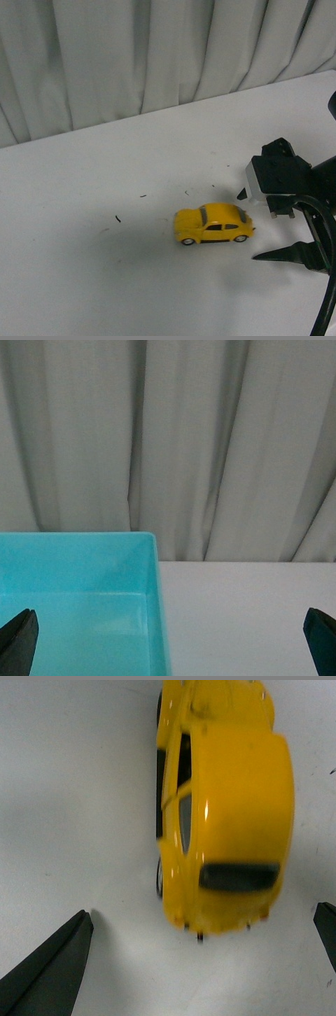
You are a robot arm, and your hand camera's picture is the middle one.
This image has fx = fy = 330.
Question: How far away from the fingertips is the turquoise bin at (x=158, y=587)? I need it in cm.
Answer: ~25.1 cm

